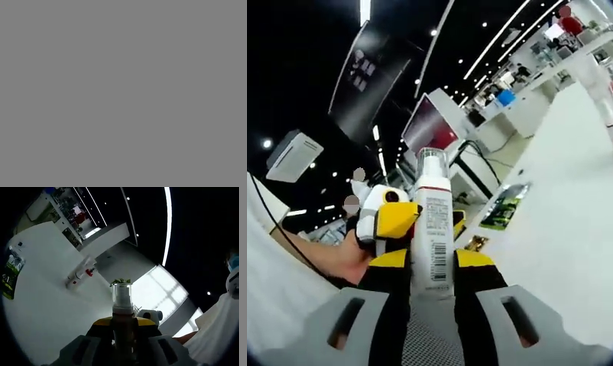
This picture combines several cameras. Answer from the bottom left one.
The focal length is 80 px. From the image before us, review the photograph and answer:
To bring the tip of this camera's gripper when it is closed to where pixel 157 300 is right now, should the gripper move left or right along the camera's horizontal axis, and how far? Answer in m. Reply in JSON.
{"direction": "right", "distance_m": 1.111}

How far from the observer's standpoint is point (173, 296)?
2248 millimetres

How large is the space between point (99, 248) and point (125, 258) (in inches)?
46.37

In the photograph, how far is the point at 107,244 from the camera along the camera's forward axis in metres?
2.720

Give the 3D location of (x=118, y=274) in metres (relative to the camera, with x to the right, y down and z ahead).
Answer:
(-0.170, -0.241, 3.009)

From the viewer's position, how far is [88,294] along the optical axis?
480 millimetres

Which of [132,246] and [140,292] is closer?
[140,292]

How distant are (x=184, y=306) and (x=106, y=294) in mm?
2665

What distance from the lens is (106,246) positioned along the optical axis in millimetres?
2735

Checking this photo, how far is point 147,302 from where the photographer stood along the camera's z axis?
2.405 metres

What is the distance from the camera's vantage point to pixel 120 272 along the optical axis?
3.038m

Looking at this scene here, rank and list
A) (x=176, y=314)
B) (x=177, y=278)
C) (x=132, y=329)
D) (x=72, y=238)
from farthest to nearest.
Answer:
(x=72, y=238) > (x=177, y=278) > (x=176, y=314) > (x=132, y=329)

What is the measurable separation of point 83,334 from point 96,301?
1.083 ft

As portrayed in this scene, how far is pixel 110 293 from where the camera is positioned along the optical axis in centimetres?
113.7

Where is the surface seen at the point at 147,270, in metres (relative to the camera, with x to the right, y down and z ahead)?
(0.901, -0.421, 2.862)

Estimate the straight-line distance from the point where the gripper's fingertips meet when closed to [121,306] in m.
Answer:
0.037

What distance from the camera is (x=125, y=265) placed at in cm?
312.4

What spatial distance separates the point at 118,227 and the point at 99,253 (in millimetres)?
1227

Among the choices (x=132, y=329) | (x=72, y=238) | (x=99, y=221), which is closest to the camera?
(x=132, y=329)

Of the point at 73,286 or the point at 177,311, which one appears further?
the point at 177,311

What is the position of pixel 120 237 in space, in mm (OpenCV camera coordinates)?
(-101, -1686, 2749)

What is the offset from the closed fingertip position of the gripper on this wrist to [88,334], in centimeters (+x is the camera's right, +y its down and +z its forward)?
(-3.6, 0.8, -5.8)

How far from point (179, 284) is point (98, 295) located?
284.9 centimetres

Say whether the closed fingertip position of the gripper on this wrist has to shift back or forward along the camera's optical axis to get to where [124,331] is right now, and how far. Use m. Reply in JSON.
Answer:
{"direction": "back", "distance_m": 0.037}

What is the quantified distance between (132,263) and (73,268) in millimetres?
2779

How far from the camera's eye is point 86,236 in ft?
14.938

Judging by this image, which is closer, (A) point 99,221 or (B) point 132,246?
(B) point 132,246
